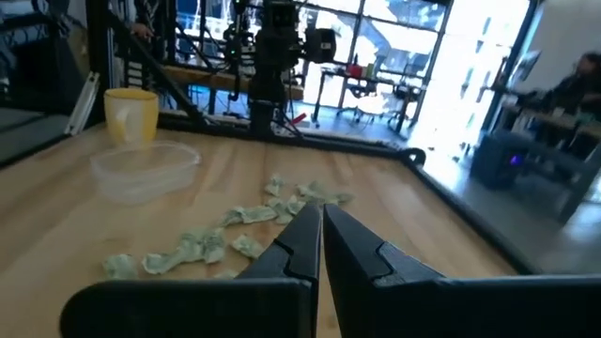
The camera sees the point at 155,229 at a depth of 0.4 meters.
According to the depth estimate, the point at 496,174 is 3.0 meters from the camera.
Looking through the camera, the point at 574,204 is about 2.6 meters away.
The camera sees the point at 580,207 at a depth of 2.9 meters.
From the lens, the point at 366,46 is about 4.2 meters away.
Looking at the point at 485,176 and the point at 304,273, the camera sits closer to the point at 304,273.
